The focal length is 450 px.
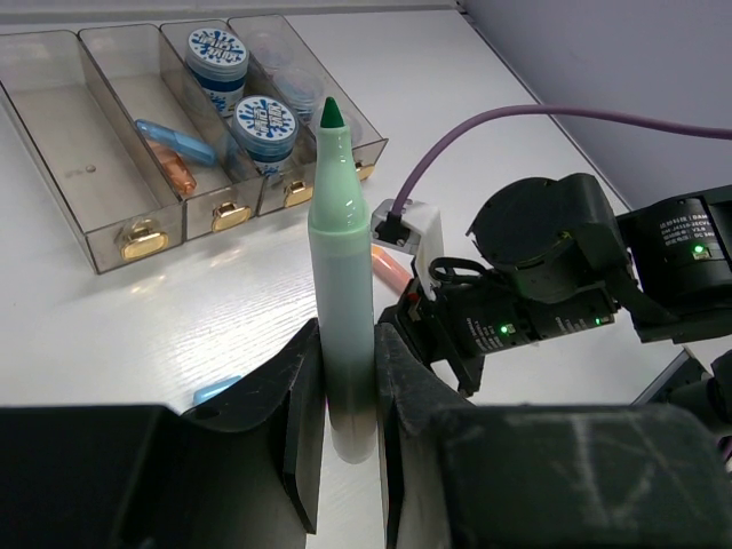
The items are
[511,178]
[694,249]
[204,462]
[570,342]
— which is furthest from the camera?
[511,178]

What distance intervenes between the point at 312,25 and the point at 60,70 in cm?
35.5

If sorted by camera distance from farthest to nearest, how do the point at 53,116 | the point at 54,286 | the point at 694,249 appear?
1. the point at 53,116
2. the point at 54,286
3. the point at 694,249

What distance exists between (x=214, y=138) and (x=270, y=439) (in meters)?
0.451

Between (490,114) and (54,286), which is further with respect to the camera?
(54,286)

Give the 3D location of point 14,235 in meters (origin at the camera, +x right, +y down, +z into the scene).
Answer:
(-0.301, -0.039, 0.376)

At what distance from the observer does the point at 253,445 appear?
0.065 metres

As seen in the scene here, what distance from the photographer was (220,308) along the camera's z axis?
0.409 m

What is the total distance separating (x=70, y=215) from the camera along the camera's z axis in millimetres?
366

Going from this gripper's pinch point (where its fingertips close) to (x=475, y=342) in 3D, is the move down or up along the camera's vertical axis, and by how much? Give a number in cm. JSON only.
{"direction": "down", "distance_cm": 2.8}

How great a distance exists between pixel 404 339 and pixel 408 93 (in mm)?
477

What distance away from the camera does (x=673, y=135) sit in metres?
0.692

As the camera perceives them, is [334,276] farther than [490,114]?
No

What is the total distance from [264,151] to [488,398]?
338mm

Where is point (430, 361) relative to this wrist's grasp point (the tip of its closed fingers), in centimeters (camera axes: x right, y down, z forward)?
(5.2, 4.4, 18.2)

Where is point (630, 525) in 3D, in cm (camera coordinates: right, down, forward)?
(1.7, 1.6, 3.0)

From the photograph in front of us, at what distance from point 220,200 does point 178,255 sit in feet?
0.222

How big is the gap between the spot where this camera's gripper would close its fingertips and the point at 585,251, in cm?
15.6

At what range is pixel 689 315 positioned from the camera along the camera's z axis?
0.826ft

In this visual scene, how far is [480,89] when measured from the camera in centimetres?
73.7

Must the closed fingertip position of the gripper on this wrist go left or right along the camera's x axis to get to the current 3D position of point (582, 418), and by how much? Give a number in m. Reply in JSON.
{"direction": "right", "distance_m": 0.022}

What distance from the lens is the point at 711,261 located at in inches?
9.64

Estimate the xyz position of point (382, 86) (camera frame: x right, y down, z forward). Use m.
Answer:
(0.020, -0.283, 0.648)

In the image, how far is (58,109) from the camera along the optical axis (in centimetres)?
44.6

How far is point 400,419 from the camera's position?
7.0cm

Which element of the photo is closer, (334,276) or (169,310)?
(334,276)

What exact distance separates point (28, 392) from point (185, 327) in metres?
0.119
